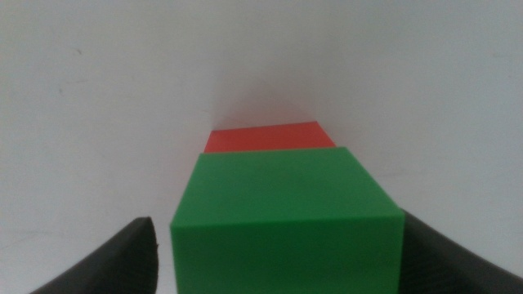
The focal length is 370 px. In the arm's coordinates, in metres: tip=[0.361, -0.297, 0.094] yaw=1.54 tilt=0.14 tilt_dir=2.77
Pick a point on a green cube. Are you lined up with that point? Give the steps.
Green cube: pixel (288, 224)
Spot straight below the gripper: (266, 177)
Error right in the image ~ 0.000 m
Error up in the image ~ 0.020 m (as if seen from straight overhead; perspective puts the point's pixel below the landing spot)
Image right, in the arm's axes = (cos(yaw), sin(yaw)) = (cos(1.54), sin(1.54)) = (0.031, 1.000)
Image up, in the arm's axes = (-sin(yaw), cos(yaw)) = (-1.000, 0.031)
Move = error right * image right + error up * image up = 0.000 * (0.031, 1.000) + 0.020 * (-1.000, 0.031) = (-0.020, 0.001) m
New position = tip + move = (0.361, -0.297) + (-0.020, 0.001) = (0.341, -0.296) m
Distance to move = sqrt((-0.020)**2 + 0.001**2) = 0.02002 m
Lined up (within 0.02 m)? 0.02002 >= 0.02, so no
